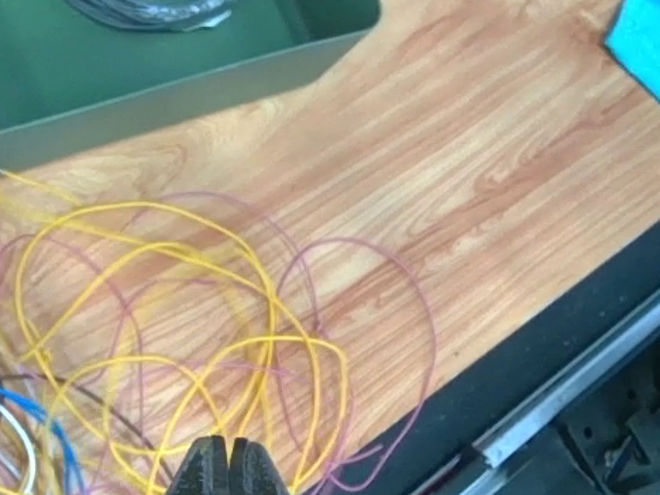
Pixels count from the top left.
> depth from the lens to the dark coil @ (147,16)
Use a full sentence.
The image puts the dark coil @ (147,16) at a depth of 438 mm.
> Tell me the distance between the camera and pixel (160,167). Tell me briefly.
Pixel (160,167) sits 432 mm from the camera.
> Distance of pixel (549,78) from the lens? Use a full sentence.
Relative to the camera, pixel (549,78) sits at a depth of 570 mm.
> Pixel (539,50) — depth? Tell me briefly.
Looking through the camera, pixel (539,50) is about 573 mm away.
